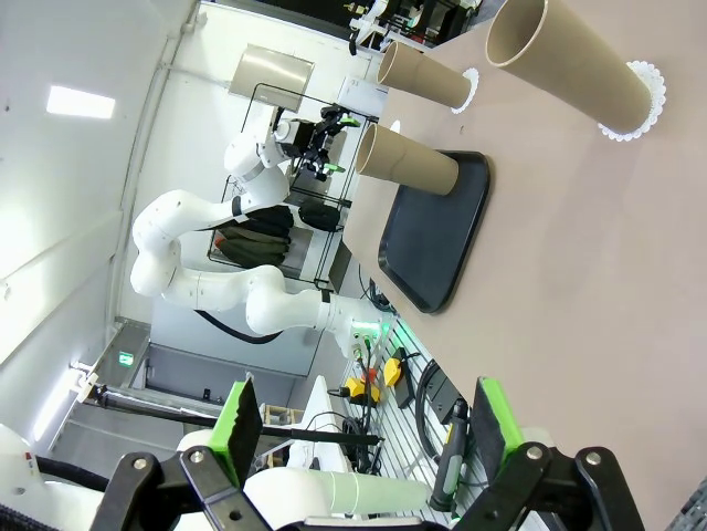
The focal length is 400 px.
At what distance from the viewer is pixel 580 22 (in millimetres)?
240

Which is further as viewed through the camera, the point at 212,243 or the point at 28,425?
the point at 212,243

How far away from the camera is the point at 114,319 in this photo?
4.156m

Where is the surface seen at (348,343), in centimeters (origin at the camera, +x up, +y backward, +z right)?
(-18.9, -113.5, -1.7)

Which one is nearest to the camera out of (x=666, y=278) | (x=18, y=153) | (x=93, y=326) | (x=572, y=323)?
(x=666, y=278)

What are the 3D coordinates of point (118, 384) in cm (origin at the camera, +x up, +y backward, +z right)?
(-110.4, -354.3, -243.1)

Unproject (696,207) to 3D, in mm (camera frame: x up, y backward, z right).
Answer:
(56, -235, 276)

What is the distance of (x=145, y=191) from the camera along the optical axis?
3.865 meters

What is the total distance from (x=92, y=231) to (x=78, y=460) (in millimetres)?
1914

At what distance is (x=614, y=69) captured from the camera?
259mm

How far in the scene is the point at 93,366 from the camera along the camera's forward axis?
11.344ft

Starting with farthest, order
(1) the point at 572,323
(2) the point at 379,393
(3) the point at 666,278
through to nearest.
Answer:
(2) the point at 379,393 > (1) the point at 572,323 > (3) the point at 666,278

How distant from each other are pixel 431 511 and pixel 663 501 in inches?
23.01

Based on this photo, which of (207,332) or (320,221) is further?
(207,332)

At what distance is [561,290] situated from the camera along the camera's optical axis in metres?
0.376

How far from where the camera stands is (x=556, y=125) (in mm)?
424

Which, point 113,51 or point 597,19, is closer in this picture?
point 597,19

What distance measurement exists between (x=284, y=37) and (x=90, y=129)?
2316 millimetres

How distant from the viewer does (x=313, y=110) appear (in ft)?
13.207

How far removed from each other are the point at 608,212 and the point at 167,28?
13.872 ft

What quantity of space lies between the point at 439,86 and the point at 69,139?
2727mm

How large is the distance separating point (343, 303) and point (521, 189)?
72.1 cm

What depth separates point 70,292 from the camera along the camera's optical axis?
8.903ft
